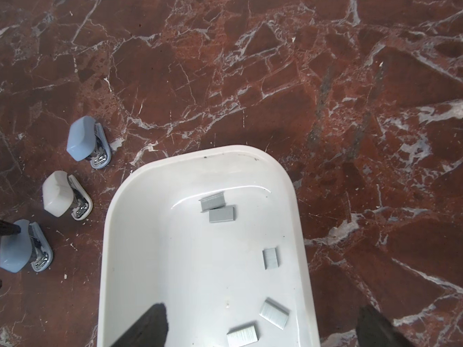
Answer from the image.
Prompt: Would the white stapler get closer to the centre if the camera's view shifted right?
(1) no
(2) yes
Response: 1

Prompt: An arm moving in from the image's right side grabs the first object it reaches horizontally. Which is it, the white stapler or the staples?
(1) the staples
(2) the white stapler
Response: 1

